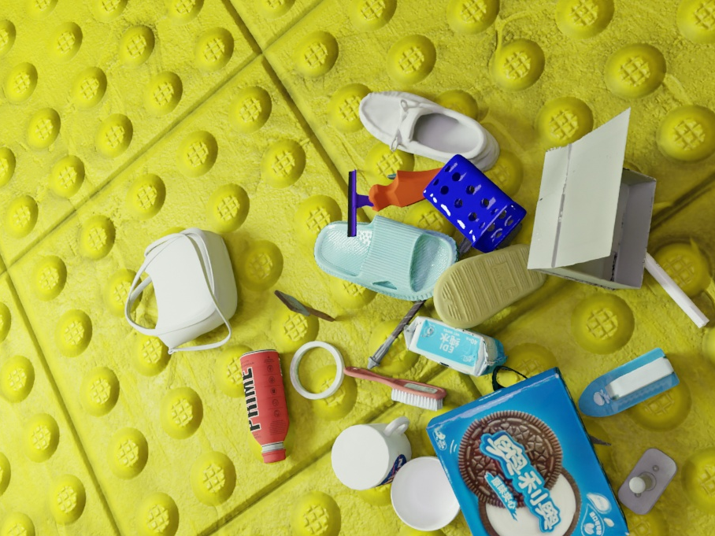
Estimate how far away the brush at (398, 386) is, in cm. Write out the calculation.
Edges: (344, 373), (445, 397)
Actual size parallel to the image plane ≈ 15.8 cm
Apparent size = √((445 - 344)² + (397 - 373)²) = 104 px
Focal length ≈ 720 px
Distance from the camera = focal length × actual size / apparent size = 720 × 15.8 / 104 = 109.4 cm
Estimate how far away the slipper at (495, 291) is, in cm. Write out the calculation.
Edges: (435, 309), (529, 252)
Actual size parallel to the image plane ≈ 16.0 cm
Apparent size = √((529 - 435)² + (309 - 252)²) = 110 px
Distance from the camera = focal length × actual size / apparent size = 720 × 16.0 / 110 = 104.7 cm
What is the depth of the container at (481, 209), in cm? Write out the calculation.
Edges: (435, 174), (509, 238)
Actual size parallel to the image plane ≈ 13.9 cm
Apparent size = √((509 - 435)² + (238 - 174)²) = 98 px
Distance from the camera = focal length × actual size / apparent size = 720 × 13.9 / 98 = 102.1 cm
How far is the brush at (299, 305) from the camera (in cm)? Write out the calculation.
Edges: (273, 292), (332, 321)
Actual size parallel to the image plane ≈ 10.1 cm
Apparent size = √((332 - 273)² + (321 - 292)²) = 66 px
Distance from the camera = focal length × actual size / apparent size = 720 × 10.1 / 66 = 110.2 cm
